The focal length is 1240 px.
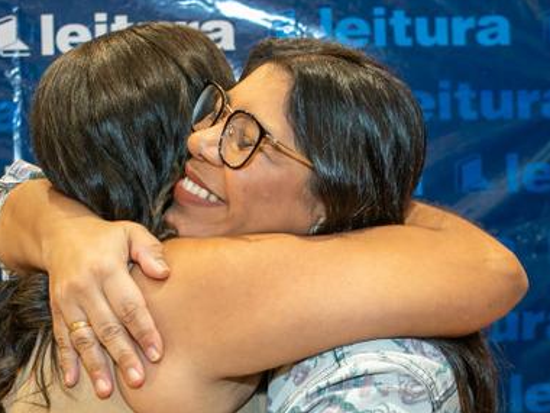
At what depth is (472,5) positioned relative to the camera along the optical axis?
299cm

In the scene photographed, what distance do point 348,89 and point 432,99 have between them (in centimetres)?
185

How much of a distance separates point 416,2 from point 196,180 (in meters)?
1.84

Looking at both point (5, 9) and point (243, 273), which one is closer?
point (243, 273)

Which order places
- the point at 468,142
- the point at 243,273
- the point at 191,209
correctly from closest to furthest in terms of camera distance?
the point at 243,273, the point at 191,209, the point at 468,142

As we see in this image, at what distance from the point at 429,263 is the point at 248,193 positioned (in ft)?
0.63

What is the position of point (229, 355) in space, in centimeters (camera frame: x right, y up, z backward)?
(-4, -13, -106)

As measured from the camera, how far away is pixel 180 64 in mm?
1327

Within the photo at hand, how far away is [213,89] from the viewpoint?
1281 mm

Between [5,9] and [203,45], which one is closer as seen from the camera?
[203,45]

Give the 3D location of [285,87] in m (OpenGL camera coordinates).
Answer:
(0.01, 0.11, -1.19)

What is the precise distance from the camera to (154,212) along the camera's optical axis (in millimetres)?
1313

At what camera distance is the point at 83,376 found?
1.17 metres

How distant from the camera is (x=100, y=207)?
1.35 metres

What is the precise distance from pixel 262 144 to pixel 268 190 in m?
0.05

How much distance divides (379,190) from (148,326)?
10.4 inches

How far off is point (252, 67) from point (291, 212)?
0.16m

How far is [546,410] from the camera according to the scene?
297cm

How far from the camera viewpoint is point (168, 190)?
1.31 metres

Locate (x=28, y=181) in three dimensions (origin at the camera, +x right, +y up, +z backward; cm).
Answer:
(-31, 3, -155)

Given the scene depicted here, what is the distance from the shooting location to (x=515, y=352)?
117 inches

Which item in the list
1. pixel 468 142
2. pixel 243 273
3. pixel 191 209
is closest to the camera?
pixel 243 273

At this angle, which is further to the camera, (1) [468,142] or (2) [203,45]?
(1) [468,142]
